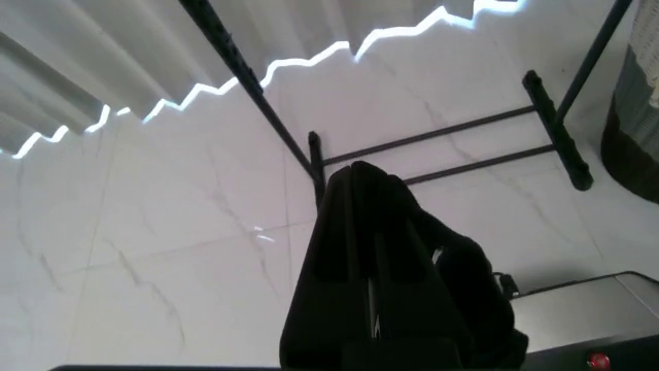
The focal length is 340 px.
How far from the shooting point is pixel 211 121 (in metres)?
1.337

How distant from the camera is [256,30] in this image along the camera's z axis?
123.7 cm

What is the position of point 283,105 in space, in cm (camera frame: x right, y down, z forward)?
(-16.7, -31.1, 128.3)

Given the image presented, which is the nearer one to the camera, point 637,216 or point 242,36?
point 637,216

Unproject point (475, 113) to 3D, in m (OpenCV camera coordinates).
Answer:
(0.473, -0.234, 1.069)

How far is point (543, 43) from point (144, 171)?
1519 millimetres

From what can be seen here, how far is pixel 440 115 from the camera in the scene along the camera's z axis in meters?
1.100

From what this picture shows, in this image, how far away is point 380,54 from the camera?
4.154 feet

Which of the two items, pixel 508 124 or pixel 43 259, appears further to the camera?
pixel 43 259

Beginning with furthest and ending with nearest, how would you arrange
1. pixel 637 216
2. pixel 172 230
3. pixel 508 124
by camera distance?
pixel 172 230, pixel 508 124, pixel 637 216

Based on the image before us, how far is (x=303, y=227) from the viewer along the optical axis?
1.060 meters

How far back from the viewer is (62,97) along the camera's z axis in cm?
135.7

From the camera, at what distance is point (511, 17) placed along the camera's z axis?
118.4cm

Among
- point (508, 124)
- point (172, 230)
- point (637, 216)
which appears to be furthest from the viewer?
point (172, 230)

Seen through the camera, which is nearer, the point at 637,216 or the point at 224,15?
the point at 637,216

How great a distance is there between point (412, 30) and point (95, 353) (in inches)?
61.42

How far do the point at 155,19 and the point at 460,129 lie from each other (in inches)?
42.57

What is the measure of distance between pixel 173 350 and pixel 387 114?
3.302 feet

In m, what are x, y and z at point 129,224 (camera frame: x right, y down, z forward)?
(-0.735, 0.138, 1.236)

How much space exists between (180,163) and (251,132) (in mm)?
304

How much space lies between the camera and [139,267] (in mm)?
1149

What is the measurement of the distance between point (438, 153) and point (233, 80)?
870mm

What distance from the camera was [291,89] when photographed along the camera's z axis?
51.40 inches
